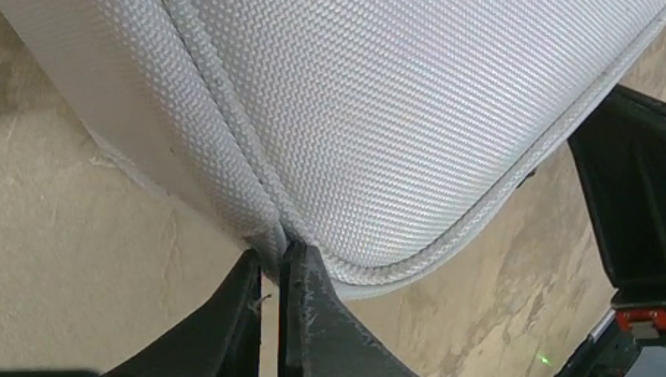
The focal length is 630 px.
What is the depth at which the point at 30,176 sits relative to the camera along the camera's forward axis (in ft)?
0.605

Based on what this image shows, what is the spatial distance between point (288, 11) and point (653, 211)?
17.4 centimetres

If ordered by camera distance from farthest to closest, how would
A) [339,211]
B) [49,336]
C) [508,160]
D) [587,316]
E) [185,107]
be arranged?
[587,316] → [49,336] → [508,160] → [339,211] → [185,107]

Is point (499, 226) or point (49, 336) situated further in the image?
point (499, 226)

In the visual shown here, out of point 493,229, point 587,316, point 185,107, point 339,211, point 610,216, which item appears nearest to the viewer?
point 185,107

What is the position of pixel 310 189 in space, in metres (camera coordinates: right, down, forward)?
(-0.005, 0.000, 0.139)

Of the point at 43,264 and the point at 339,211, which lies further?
the point at 43,264

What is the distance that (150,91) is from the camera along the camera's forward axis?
0.366 ft

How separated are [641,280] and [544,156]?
81 millimetres

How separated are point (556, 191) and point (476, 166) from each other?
0.273 meters

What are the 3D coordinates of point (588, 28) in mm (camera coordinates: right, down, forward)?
(75, -47, 184)

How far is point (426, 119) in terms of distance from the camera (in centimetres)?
15.2

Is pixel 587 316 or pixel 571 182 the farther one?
pixel 587 316

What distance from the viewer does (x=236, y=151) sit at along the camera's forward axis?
124 millimetres

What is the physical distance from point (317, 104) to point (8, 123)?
0.100 metres

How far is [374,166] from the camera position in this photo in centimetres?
14.7

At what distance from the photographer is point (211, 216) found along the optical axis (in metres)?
0.136

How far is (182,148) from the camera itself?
12.0cm

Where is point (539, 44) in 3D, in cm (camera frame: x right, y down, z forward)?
(5.6, -3.9, 17.0)

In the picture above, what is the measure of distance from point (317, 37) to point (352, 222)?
0.152 ft

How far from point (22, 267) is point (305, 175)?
0.109 metres

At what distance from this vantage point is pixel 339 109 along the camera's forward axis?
0.443 feet

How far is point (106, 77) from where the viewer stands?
12.2cm
